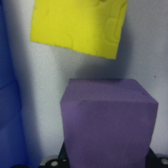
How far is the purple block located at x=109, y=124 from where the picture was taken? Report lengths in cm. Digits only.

10.4

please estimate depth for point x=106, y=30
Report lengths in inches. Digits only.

4.6

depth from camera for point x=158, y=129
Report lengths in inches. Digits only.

7.9

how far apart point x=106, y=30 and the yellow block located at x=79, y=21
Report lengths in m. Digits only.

0.020

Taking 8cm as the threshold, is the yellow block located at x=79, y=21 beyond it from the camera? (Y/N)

Y

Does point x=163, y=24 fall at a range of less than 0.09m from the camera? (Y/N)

N

